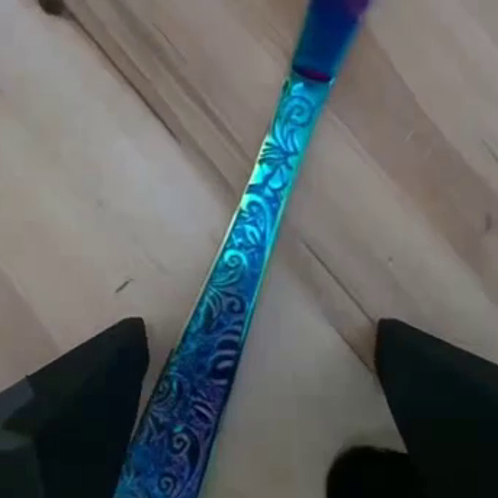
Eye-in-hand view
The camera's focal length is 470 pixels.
fingers to the iridescent teal handle at (222, 304) how far
Give it in mm. Return JSON.
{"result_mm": 14}
